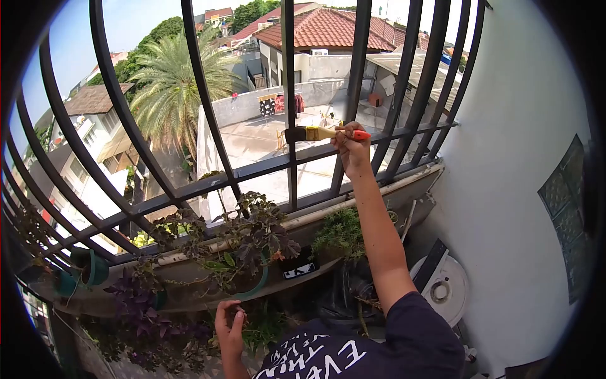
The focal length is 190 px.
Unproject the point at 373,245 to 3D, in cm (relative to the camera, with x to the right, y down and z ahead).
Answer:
(15.2, 11.7, 37.4)

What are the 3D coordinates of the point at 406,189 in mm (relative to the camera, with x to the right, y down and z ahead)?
(530, 2, 863)

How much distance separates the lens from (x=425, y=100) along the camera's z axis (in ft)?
1.597

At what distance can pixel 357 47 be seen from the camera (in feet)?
1.057

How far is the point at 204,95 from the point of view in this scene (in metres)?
0.282

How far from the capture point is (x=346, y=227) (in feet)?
2.283

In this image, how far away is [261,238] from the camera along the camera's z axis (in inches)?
12.02

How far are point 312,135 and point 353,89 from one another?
151mm

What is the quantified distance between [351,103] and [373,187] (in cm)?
21.0

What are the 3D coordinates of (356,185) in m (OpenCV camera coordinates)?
(0.120, -0.009, 0.404)

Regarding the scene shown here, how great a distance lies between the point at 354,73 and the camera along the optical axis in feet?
1.217

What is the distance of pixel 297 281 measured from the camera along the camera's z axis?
2.999 feet

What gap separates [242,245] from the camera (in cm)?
31.1

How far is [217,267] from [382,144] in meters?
0.647

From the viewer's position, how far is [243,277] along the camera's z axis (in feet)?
2.074
